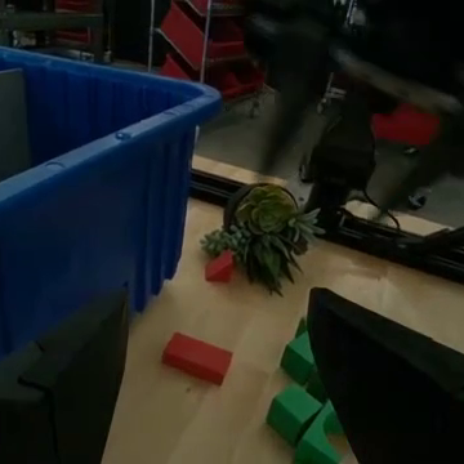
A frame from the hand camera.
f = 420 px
**Question:** I'm aiming for the plant at [266, 237]: left or right from here? Answer in JSON.
**Answer:** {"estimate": "right"}

**Question:** I'm aiming for the green block at [294, 406]: left or right from here? Answer in JSON.
**Answer:** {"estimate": "right"}

**Question:** How far does the arm still need to advance before the fingertips are even with the plant at [266, 237]? (in m) Answer in JSON.
**Answer:** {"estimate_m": 0.388}

**Question:** How far laterally do the gripper fingers have to travel to be aligned with the red block at [191, 355]? (in m) Answer in JSON. Use signs: + is right.
**Answer:** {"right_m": -0.005}

**Question:** If we only count the gripper's forward direction, how far is the red block at [191, 355] from the fingertips? (in m) Answer in JSON.
**Answer:** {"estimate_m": 0.230}

**Question:** How far in front of the end effector tip, along its axis, is the green block at [294, 406]? (in m) Answer in JSON.
**Answer:** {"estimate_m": 0.171}

